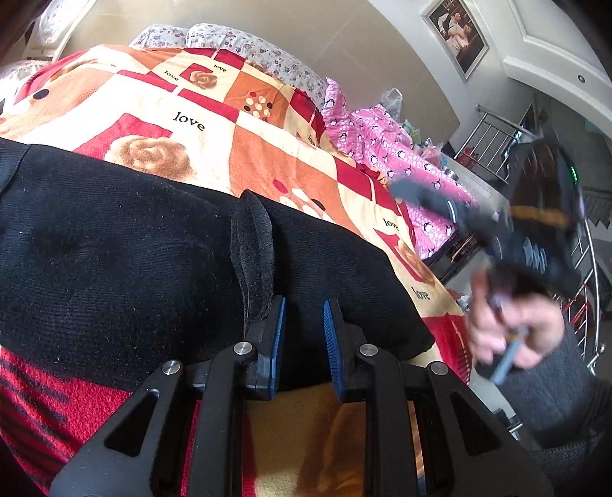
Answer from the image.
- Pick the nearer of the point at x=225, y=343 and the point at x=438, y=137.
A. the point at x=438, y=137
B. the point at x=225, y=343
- B
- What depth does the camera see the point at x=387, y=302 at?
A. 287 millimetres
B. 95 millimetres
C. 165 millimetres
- C
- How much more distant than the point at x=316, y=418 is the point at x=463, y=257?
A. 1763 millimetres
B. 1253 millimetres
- B
